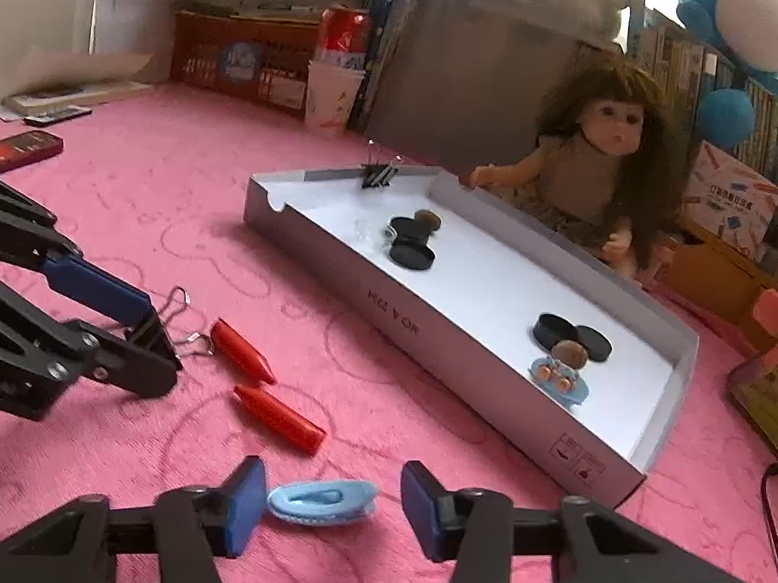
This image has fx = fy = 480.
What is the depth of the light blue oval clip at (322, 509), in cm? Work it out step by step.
Actual span ≈ 1.7 cm
Edges: (321, 480), (324, 527)
Apparent span = √((324 - 321)² + (527 - 480)²) = 47 px
Distance from the camera = focal length × actual span / apparent span = 480 × 1.7 / 47 = 17.4 cm
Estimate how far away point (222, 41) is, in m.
0.680
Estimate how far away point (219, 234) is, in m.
0.316
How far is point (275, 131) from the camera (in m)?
0.563
